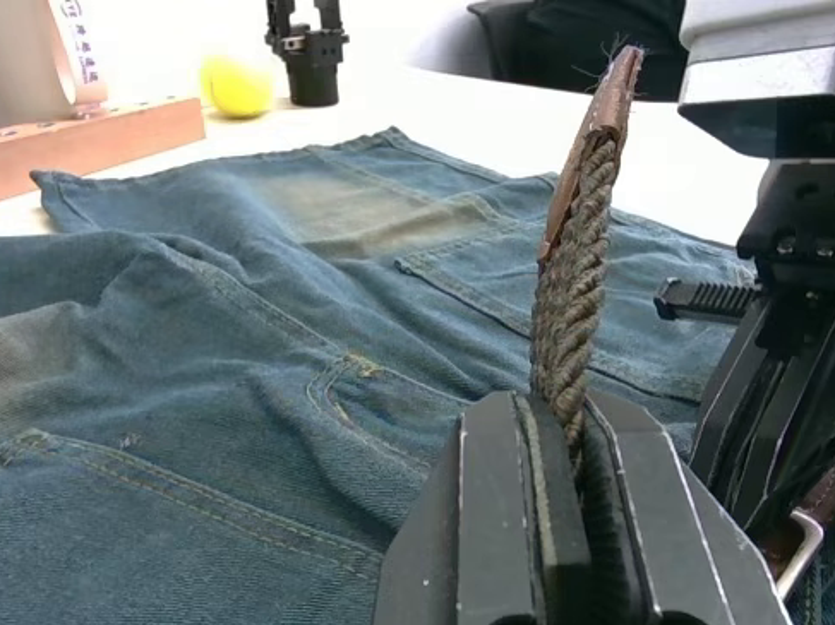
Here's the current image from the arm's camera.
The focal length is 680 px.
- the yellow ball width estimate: 6.3 cm
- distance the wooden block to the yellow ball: 19.0 cm
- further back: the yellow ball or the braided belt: the yellow ball
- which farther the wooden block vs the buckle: the wooden block
